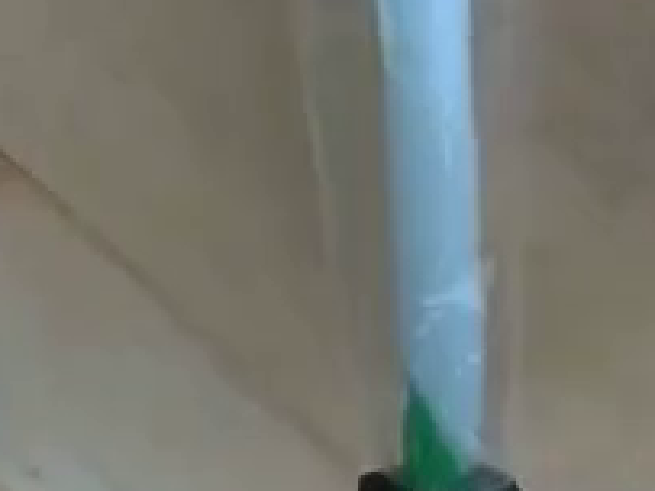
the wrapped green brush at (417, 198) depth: 11.2 cm
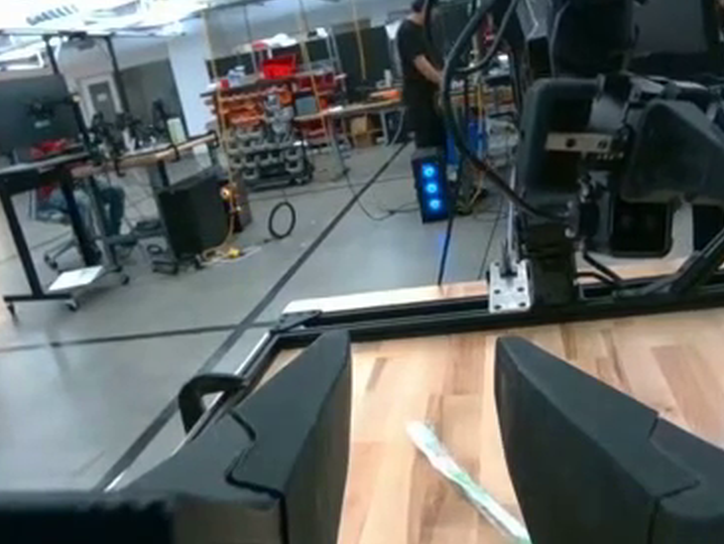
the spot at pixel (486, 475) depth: 44.8 cm
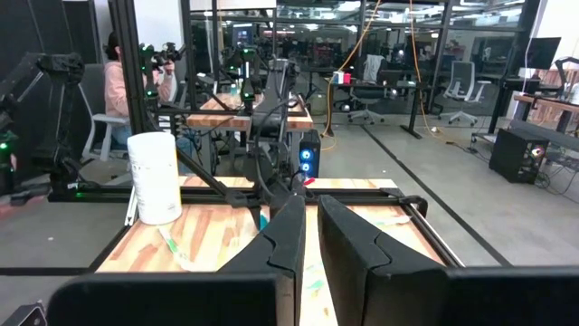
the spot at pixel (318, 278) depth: 58.0 cm
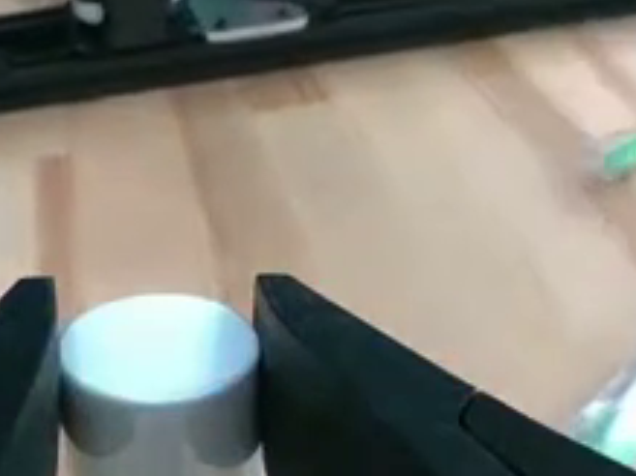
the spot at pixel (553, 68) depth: 47.8 cm
